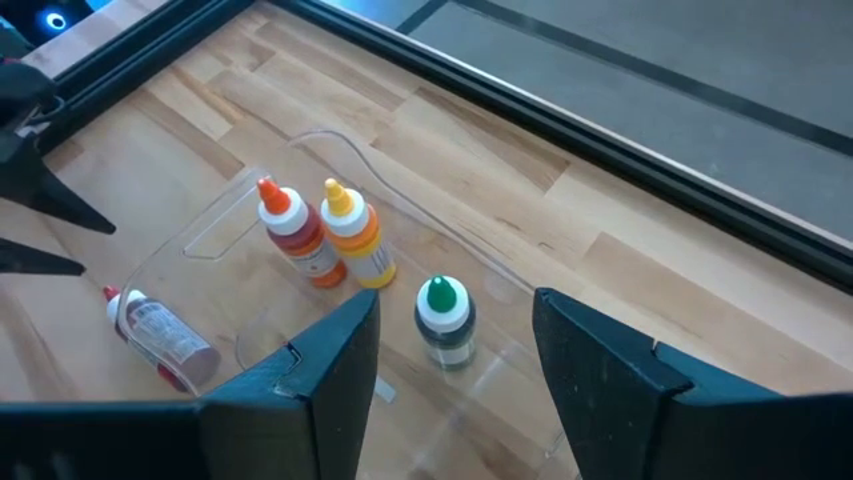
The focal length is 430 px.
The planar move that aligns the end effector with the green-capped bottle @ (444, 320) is 1 millimetre left and 61 millimetres down.
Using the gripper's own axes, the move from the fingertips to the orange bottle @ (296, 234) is 93 millimetres left, 38 millimetres down and 164 millimetres forward.
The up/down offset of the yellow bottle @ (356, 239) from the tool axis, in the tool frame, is 39 millimetres down.
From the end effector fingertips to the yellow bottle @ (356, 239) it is 172 millimetres.
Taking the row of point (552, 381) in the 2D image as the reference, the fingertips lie above it.
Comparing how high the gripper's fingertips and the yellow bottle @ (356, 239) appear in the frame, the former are lower.
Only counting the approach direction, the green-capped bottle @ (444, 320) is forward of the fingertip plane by 97 millimetres.
